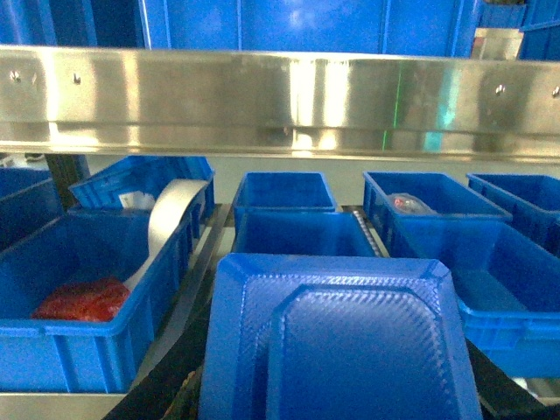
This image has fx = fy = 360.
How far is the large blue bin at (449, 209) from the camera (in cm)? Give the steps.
Real span ~ 48.3 cm
Edges: (364, 209), (502, 209)
Apparent span = 502 - 364 = 138 px
Depth = focal length * real span / apparent span = 360 * 48.3 / 138 = 126.0 cm
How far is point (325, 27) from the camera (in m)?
0.335
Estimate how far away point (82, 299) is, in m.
0.839
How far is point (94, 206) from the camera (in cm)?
103.8
